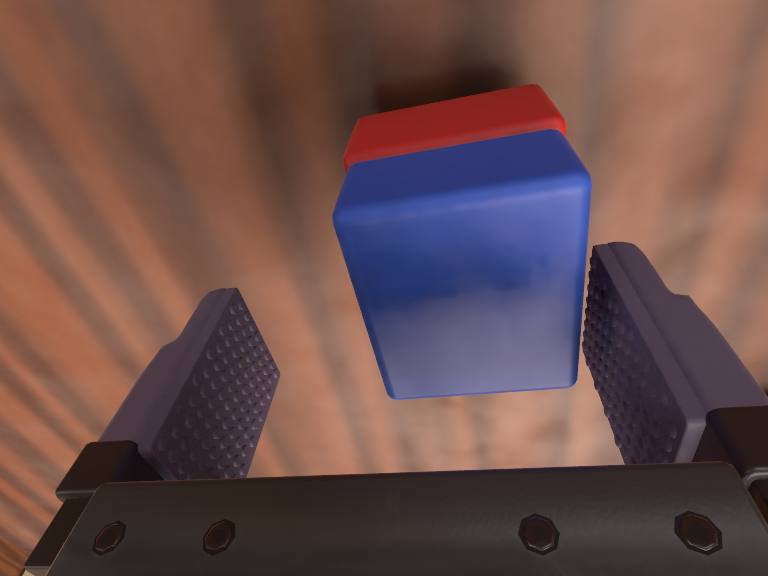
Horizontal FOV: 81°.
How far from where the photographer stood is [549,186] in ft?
0.252

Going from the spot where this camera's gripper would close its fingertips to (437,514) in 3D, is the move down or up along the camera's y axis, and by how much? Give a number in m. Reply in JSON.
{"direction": "down", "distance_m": 0.021}

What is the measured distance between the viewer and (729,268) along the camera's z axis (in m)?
0.163

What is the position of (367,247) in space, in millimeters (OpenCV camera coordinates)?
(-3, -8, 87)

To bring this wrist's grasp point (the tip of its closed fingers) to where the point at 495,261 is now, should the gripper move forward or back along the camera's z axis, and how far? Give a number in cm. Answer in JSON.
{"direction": "back", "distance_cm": 4.4}

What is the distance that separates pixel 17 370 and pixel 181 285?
12.4 cm

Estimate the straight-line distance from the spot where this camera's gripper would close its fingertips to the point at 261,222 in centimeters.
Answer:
7.3

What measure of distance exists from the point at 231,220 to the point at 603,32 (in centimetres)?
13.2

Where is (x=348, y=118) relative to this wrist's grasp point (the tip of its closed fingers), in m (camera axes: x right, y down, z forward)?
(-0.020, -0.062, 0.010)

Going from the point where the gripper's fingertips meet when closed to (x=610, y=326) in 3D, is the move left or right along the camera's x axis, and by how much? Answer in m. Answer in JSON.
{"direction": "right", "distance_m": 0.044}

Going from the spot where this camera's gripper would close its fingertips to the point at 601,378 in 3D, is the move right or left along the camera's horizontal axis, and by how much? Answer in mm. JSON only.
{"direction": "right", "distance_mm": 46}

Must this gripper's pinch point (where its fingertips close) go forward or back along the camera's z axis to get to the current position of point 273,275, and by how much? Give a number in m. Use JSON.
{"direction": "forward", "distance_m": 0.051}

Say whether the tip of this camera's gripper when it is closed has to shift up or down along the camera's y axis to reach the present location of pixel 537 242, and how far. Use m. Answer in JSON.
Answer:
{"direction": "up", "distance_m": 0.017}

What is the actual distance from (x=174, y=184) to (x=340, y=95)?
0.069 meters

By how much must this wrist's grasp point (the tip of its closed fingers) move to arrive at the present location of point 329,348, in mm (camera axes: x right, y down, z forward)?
(-34, 19, 75)

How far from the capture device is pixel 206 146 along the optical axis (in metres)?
0.150

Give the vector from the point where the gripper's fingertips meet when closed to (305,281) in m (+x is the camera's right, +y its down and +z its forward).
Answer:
(-0.040, -0.012, 0.052)

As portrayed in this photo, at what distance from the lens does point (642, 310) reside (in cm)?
9.0

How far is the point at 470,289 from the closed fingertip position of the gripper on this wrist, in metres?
0.041

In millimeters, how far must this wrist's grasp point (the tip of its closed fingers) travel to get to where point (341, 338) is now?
77
